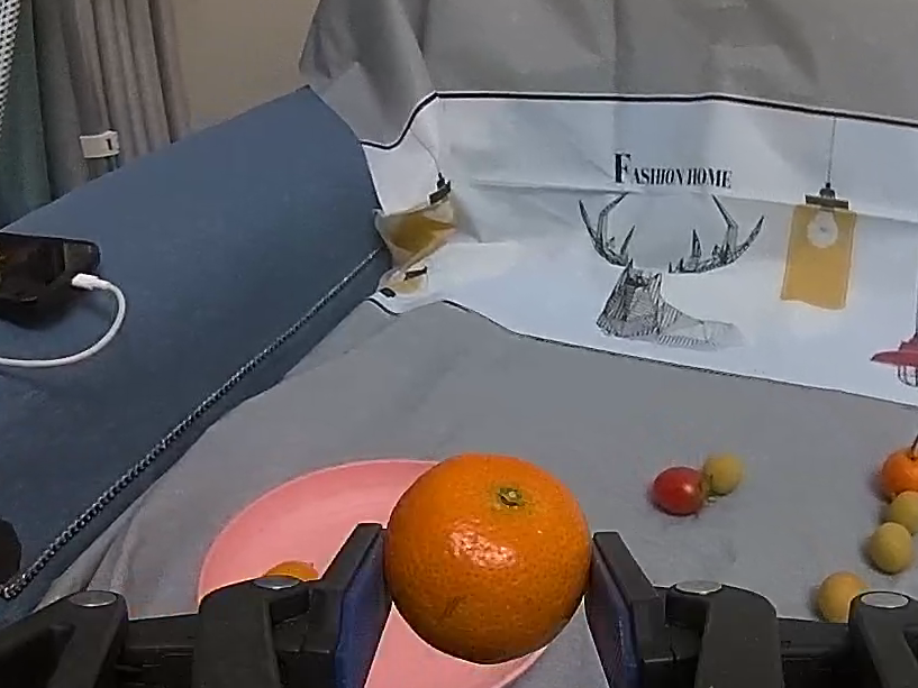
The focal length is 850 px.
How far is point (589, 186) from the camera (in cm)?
80.7
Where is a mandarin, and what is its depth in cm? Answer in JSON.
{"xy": [488, 571], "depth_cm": 12.1}
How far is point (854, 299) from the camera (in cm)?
70.1
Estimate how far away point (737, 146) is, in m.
0.731
